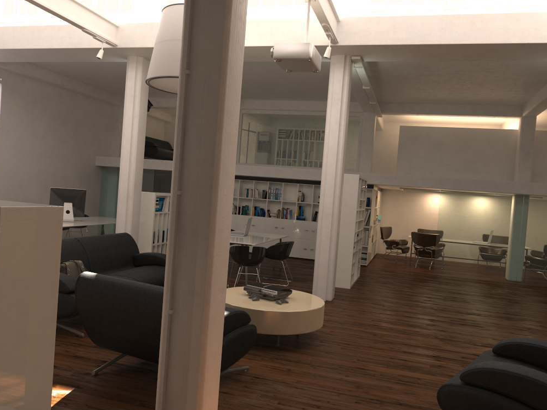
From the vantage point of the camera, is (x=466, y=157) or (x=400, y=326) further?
(x=466, y=157)

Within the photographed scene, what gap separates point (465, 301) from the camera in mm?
11038

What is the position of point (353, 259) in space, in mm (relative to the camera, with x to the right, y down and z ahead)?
(1989, 1355, 12067)

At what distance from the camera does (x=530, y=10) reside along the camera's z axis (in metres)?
9.20

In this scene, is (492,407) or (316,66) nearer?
(492,407)

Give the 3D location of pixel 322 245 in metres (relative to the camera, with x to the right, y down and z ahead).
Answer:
(1.00, 0.83, 9.92)

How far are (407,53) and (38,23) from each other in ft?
30.2

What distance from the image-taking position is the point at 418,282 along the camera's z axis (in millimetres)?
13264

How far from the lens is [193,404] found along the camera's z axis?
383 centimetres

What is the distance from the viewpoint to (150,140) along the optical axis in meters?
20.3

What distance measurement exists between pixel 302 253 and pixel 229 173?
12333 millimetres

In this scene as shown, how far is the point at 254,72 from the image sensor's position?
13104 mm

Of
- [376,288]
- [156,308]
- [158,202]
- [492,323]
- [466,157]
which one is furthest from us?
[466,157]

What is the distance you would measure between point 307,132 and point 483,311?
8.75m

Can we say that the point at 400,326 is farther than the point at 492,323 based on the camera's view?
No

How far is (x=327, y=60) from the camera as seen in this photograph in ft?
33.7

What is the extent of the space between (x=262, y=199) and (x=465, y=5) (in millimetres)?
8924

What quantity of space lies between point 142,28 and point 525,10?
25.0 ft

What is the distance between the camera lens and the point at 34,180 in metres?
15.1

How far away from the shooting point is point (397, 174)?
14.9 meters

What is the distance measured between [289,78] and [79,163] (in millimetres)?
8326

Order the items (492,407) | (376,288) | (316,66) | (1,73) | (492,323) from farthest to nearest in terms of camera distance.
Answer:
(1,73) → (376,288) → (492,323) → (316,66) → (492,407)

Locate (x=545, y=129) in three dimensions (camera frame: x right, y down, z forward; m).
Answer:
(10.11, -2.80, 18.05)
